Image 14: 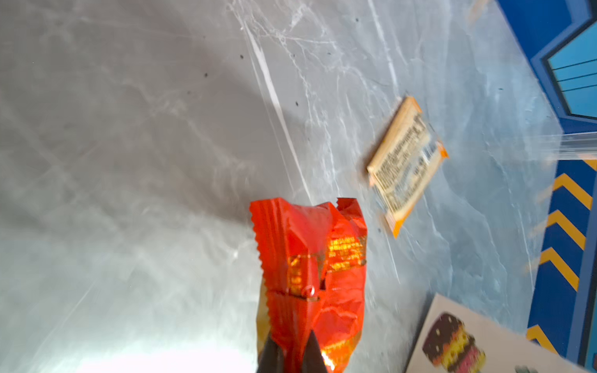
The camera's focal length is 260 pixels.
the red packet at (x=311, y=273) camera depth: 3.6 in
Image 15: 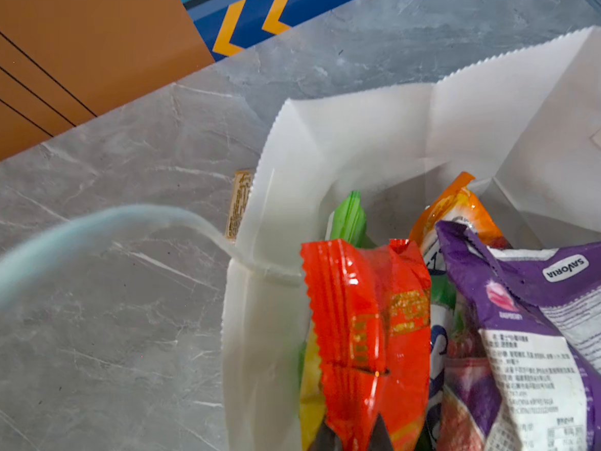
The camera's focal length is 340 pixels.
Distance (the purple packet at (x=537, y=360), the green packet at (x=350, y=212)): 4.1 in
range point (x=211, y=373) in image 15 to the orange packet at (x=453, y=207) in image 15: 12.6 in
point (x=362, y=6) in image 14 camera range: 8.5 in
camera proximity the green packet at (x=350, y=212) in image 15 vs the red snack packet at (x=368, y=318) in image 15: the red snack packet
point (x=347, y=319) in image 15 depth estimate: 3.5 in
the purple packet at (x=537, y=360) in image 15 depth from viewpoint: 4.8 in
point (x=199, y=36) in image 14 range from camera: 5.7 in
